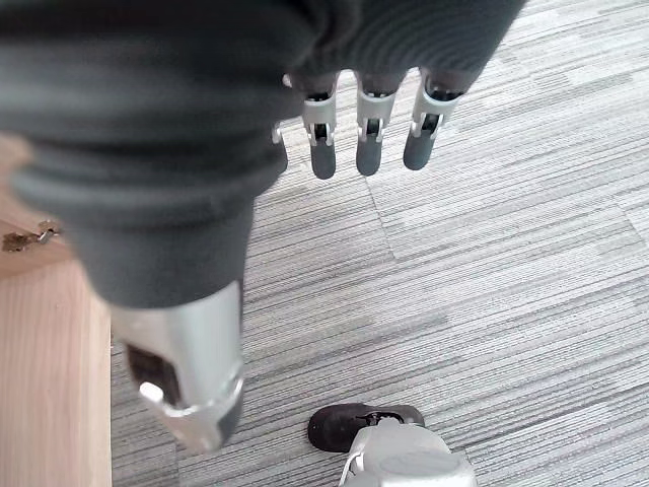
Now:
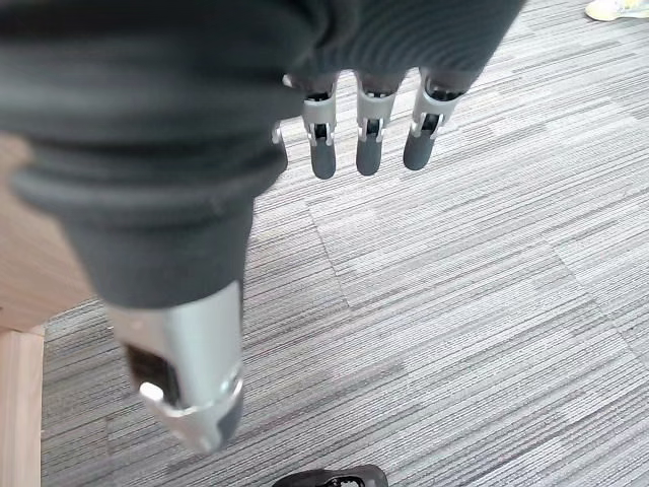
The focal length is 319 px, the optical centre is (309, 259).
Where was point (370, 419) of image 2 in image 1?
[410, 365]
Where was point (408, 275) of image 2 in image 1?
[459, 231]
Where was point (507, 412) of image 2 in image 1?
[553, 373]
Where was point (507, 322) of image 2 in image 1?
[563, 285]
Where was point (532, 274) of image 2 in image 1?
[598, 238]
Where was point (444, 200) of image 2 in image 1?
[508, 154]
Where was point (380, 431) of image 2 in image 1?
[420, 377]
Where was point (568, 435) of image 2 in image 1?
[616, 402]
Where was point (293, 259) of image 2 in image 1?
[340, 208]
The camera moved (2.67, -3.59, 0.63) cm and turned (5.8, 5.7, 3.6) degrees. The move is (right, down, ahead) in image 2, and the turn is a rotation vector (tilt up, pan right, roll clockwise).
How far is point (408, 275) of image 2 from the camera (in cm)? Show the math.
In image 1: (459, 231)
Lens distortion: small
With the camera's turn undone = (459, 231) rotated by (-5.8, -5.7, -3.6) degrees = (420, 256)
Parallax in y = 256 - 275 = -19 px
Pixels from centre = 256 - 259 = -3 px
Depth = (focal length * move down - pixels from centre * move ahead) / parallax = (319 * (-3.59) - (-3) * 0.63) / (-19) = (-1145.21 - (-1.89)) / (-19) = -1143.32 / (-19) = 60.2 cm
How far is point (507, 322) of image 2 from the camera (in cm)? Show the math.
In image 1: (563, 285)
Lens distortion: small
With the camera's turn undone = (563, 285) rotated by (-5.8, -5.7, -3.6) degrees = (519, 301)
Parallax in y = 301 - 322 = -21 px
Pixels from centre = 301 - 259 = 42 px
Depth = (focal length * move down - pixels from centre * move ahead) / parallax = (319 * (-3.59) - 42 * 0.63) / (-21) = (-1145.21 - 26.46) / (-21) = -1171.67 / (-21) = 55.8 cm
